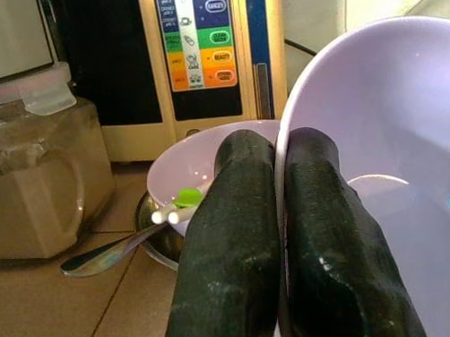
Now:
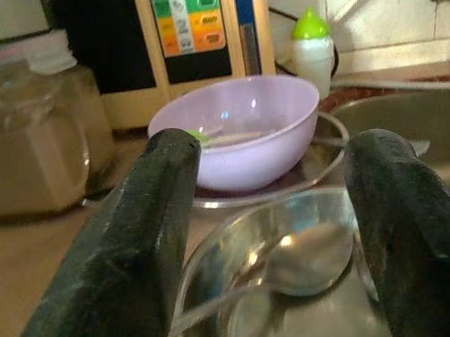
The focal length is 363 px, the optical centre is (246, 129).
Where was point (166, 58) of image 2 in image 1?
[173, 93]
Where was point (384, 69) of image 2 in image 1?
hidden
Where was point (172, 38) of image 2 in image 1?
[181, 74]
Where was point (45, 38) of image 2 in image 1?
[44, 75]
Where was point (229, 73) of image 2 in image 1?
[240, 113]
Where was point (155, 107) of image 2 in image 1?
[159, 143]
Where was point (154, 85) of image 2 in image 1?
[160, 120]
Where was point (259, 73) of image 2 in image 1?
[271, 114]
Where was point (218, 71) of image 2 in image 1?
[228, 110]
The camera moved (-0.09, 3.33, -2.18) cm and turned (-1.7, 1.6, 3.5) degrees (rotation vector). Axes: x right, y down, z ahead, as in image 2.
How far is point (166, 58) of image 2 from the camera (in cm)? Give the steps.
In image 1: (173, 93)
Lens distortion: small
With the camera's turn undone = (173, 93) rotated by (1.7, -1.6, -3.5) degrees = (160, 87)
Shift in y = 87 - 58 = 29 px
Pixels from centre = 87 - 129 = -42 px
Depth = (focal length × move down - pixels from centre × move ahead) / shift = (363 × 3.33 - (-42) × (-2.18)) / 29 = (1208.79 - 91.56) / 29 = 1117.23 / 29 = 38.5 cm
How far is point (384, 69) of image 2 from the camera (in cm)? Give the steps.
In image 1: hidden, so can't triangulate
Depth ≈ 55.3 cm
